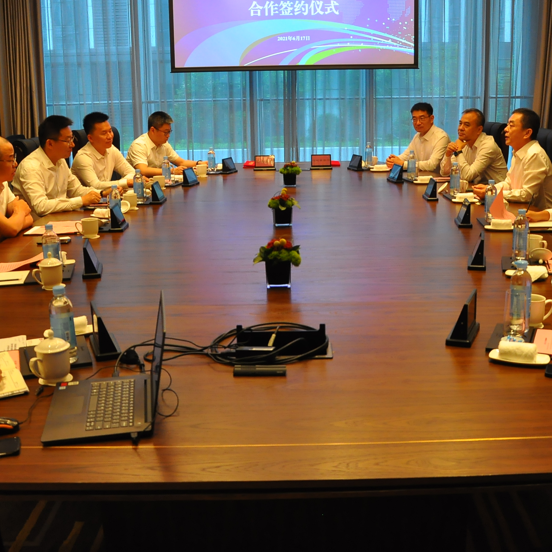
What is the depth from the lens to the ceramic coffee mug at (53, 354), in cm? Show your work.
Edge pixels: (50, 329), (50, 385)
True size parallel to the image plane ≈ 15.0 cm
Size in pixels = 385 - 329 = 56 px
Focal length ≈ 730 px
Distance from the camera = focal length * true size / size in pixels = 730 * 15.0 / 56 = 195.5 cm
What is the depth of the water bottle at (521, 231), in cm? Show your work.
Edge pixels: (521, 208), (519, 259)
True size parallel to the image plane ≈ 21.5 cm
Size in pixels = sqrt((521 - 519)^2 + (259 - 208)^2) = 51 px
Distance from the camera = focal length * true size / size in pixels = 730 * 21.5 / 51 = 307.7 cm
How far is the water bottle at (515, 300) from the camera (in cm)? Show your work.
Edge pixels: (521, 258), (515, 341)
True size parallel to the image plane ≈ 24.4 cm
Size in pixels = sqrt((521 - 515)^2 + (341 - 258)^2) = 83 px
Distance from the camera = focal length * true size / size in pixels = 730 * 24.4 / 83 = 214.6 cm
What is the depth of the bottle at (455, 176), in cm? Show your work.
Edge pixels: (457, 155), (454, 193)
True size parallel to the image plane ≈ 25.6 cm
Size in pixels = sqrt((457 - 454)^2 + (193 - 155)^2) = 38 px
Distance from the camera = focal length * true size / size in pixels = 730 * 25.6 / 38 = 491.8 cm
